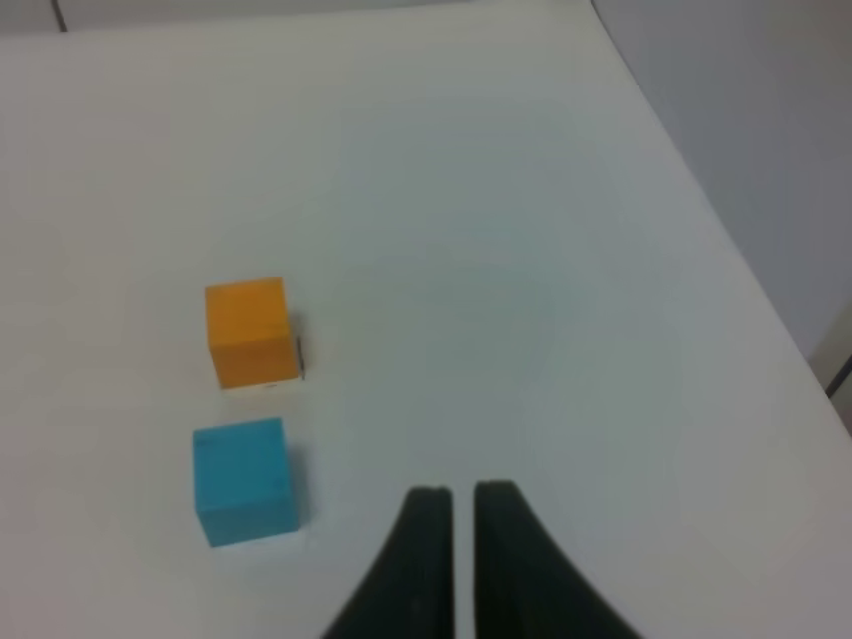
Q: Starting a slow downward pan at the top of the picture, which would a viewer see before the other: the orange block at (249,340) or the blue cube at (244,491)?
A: The orange block
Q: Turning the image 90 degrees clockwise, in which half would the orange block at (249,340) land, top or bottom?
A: Top
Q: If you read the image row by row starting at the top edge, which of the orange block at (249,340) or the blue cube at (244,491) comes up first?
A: The orange block
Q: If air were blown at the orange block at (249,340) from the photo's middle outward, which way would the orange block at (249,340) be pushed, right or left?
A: Left
